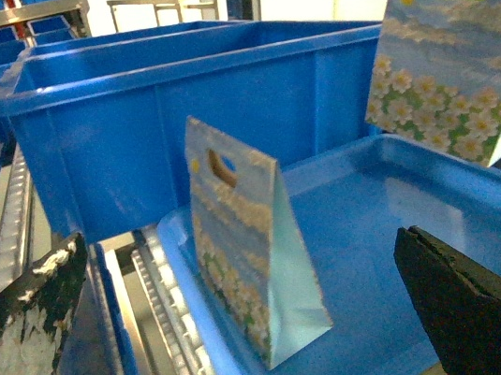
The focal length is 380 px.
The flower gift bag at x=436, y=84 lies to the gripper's right.
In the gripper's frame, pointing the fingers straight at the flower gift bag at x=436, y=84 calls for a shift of 0.19 m right and 0.04 m down.
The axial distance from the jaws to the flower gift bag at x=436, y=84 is 0.23 m.
